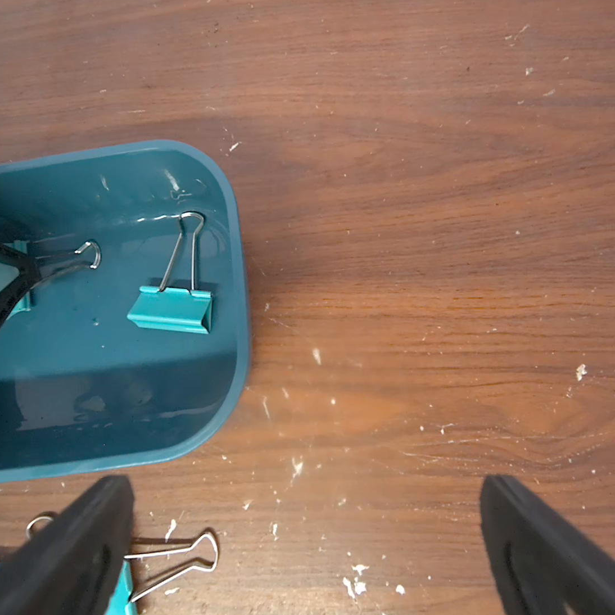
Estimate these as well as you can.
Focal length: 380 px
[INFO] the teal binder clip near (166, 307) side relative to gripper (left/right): left
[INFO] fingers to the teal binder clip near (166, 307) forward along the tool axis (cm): 16.1
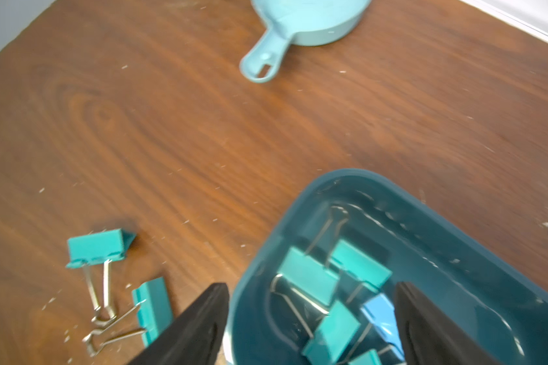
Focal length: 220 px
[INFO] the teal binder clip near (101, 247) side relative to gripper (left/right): left
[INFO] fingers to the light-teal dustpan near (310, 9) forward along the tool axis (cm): 29.2
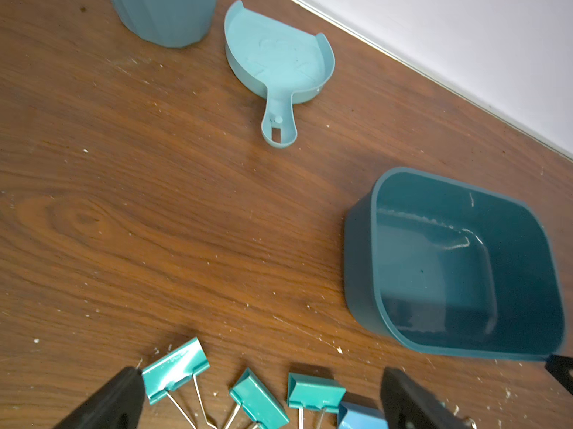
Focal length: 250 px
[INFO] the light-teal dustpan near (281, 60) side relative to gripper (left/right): right
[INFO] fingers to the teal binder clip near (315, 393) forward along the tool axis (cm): 8.0
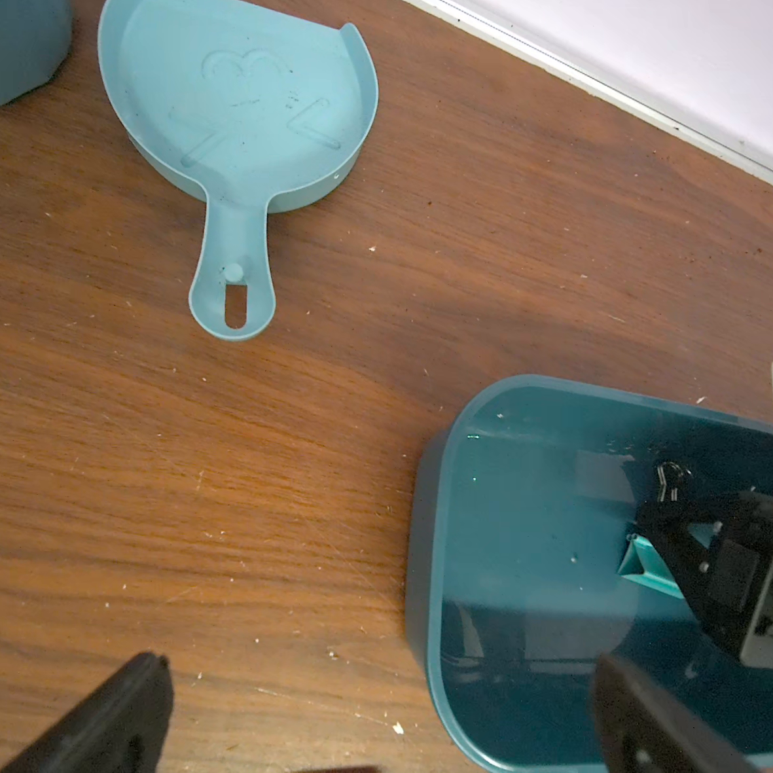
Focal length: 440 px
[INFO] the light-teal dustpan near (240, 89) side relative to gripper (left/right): left
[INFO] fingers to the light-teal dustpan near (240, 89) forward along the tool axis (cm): 24.1
